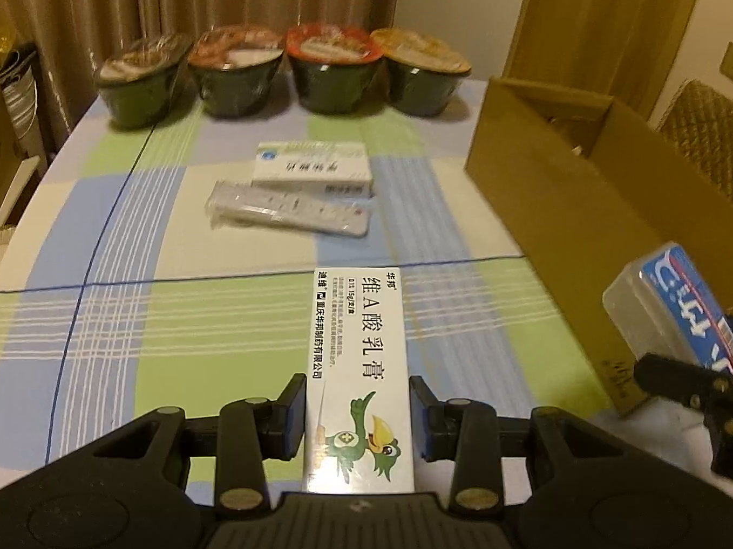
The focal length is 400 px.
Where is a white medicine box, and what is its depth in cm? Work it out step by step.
Location: (313, 170)
Edges: (254, 165), (370, 167)
Size in pixels = √((370 − 254)² + (167 − 165)²) = 116 px
True size ≈ 12.1 cm
Depth = focal length × true size / size in pixels = 400 × 12.1 / 116 = 41.7 cm
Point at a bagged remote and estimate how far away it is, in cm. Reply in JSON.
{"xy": [287, 207], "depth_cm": 36.9}
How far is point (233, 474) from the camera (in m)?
0.066
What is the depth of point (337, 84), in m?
0.475
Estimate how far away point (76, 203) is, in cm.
36.5
